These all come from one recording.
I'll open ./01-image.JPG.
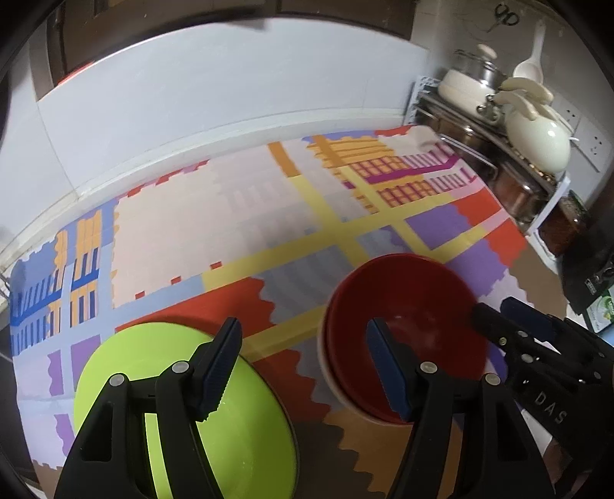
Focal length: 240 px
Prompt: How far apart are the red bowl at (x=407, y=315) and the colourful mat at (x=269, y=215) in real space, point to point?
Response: 20 centimetres

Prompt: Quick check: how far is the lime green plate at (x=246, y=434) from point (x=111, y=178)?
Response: 40 centimetres

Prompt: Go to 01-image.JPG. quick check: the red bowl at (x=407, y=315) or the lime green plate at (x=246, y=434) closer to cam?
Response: The lime green plate

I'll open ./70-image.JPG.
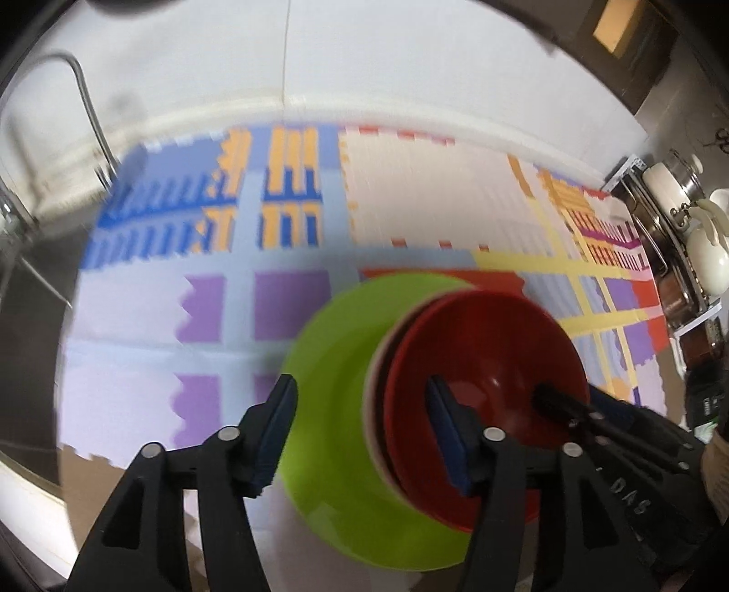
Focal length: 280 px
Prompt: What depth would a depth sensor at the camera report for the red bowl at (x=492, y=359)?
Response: 15 centimetres

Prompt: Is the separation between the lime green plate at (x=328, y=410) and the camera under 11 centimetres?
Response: No

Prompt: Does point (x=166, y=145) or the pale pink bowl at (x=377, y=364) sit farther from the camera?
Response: Point (x=166, y=145)

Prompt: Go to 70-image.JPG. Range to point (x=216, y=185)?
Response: 25 centimetres

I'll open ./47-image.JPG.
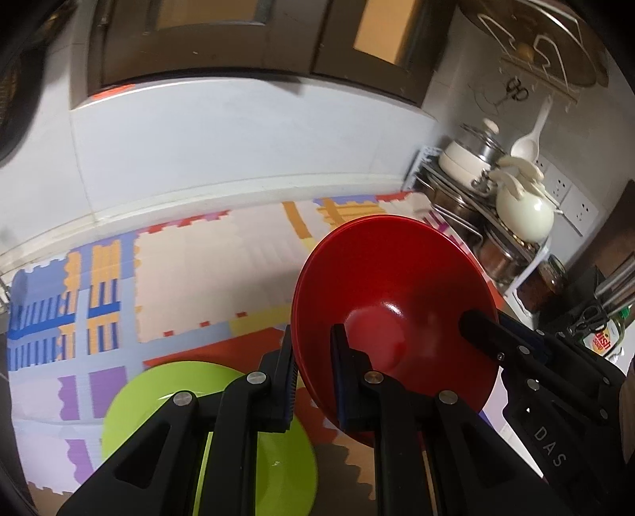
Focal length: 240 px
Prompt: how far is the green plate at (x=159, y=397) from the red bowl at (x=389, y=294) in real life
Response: 24 centimetres

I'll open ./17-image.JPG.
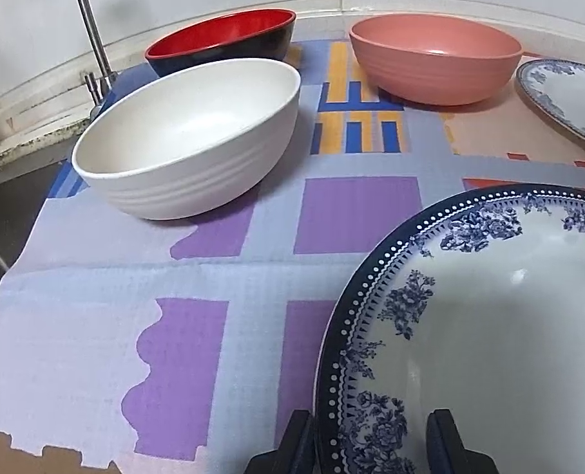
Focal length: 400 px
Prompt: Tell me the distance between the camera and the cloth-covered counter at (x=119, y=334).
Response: 16 centimetres

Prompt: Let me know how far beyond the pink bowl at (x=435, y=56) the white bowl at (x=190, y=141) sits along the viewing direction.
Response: 4 centimetres

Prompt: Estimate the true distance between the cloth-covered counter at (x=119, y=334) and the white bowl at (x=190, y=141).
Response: 13 centimetres

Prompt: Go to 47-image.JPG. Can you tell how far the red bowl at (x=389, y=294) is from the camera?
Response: 15 centimetres

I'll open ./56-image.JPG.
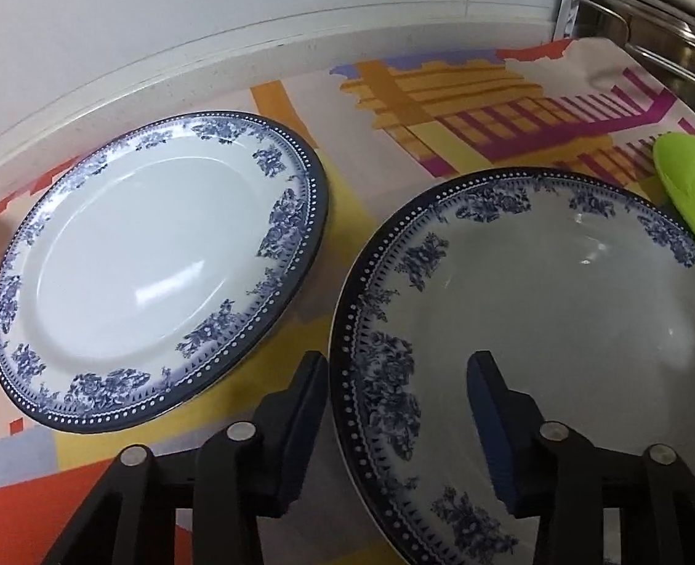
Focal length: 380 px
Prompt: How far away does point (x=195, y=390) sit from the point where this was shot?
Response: 12 centimetres

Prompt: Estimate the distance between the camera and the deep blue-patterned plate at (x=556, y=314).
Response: 14 centimetres

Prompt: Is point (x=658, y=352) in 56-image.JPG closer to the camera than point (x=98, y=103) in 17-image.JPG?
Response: Yes

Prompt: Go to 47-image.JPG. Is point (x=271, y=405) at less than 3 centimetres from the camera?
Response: No

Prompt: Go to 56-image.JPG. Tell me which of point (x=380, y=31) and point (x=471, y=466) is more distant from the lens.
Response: Point (x=380, y=31)

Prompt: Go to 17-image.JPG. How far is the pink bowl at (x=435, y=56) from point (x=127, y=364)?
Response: 23 centimetres

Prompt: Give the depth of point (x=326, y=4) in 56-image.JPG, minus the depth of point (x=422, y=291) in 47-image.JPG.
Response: 10 centimetres

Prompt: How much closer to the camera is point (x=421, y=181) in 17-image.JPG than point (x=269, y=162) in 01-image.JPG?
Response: 14 centimetres

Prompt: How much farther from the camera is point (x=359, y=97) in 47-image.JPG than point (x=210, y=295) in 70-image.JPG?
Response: 17 centimetres

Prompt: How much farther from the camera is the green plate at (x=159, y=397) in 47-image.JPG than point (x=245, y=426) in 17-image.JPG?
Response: 6 centimetres

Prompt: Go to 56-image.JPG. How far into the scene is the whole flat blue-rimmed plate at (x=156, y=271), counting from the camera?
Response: 17 centimetres

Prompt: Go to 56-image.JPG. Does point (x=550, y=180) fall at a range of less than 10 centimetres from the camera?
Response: No

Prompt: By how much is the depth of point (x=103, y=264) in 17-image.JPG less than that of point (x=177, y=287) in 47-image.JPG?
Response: 10 centimetres

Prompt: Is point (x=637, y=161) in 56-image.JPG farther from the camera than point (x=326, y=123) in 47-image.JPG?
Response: No

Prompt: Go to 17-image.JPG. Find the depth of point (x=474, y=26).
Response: 27 centimetres

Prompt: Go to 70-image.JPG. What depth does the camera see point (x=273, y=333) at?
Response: 20 centimetres

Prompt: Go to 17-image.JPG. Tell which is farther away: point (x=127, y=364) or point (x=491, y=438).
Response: Point (x=127, y=364)

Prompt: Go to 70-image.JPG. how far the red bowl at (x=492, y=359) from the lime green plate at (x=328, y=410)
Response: 10 centimetres

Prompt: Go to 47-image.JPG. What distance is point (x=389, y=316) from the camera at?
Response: 15 centimetres

